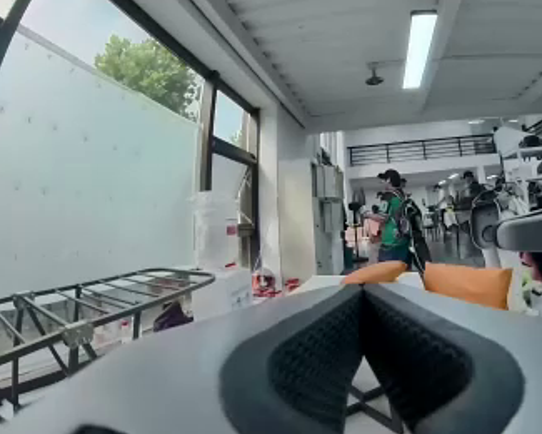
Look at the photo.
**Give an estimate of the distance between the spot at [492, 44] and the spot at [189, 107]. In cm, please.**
about 316.4 cm

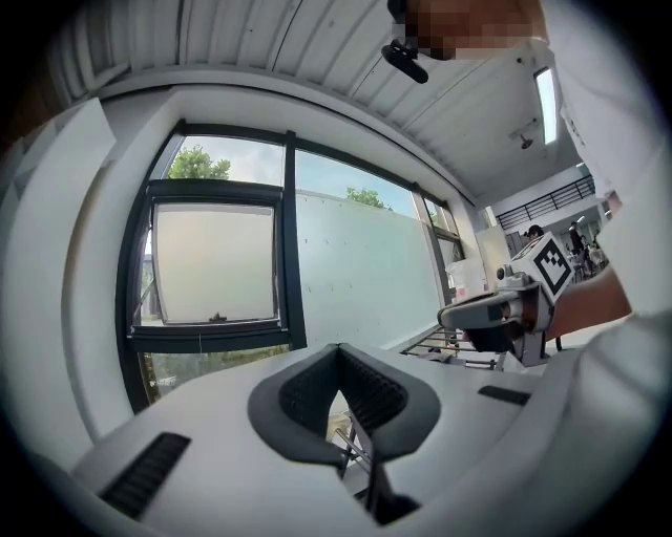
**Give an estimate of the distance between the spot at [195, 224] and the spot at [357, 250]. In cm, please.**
about 110.0 cm

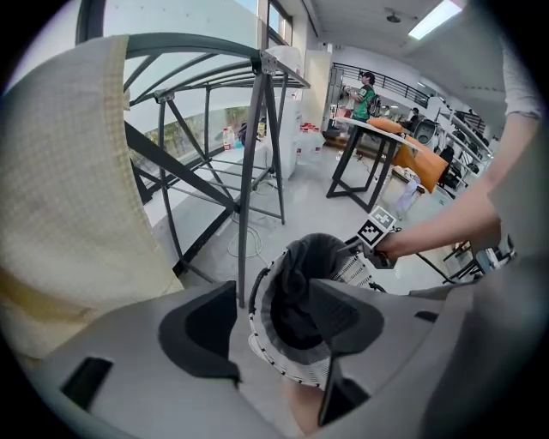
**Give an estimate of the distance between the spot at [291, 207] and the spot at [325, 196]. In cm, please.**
about 42.5 cm

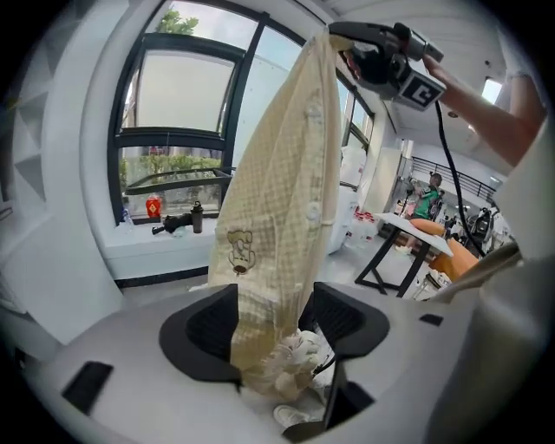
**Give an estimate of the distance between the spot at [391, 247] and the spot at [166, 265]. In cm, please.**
about 346.2 cm

